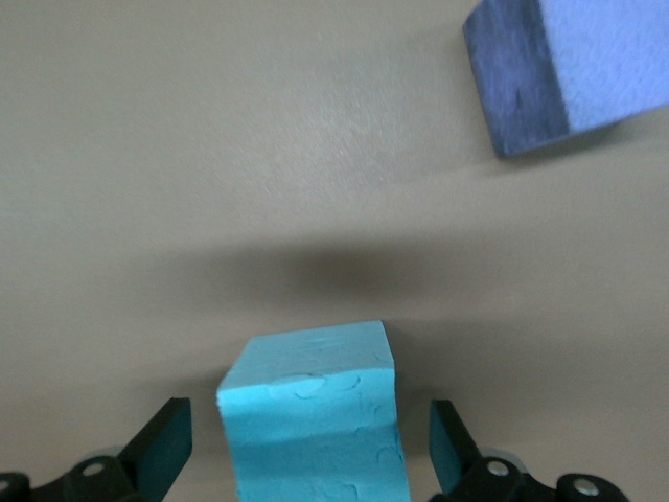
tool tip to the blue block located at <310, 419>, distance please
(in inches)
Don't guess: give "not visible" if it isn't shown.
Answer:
1.2
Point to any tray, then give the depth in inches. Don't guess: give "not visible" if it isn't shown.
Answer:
not visible
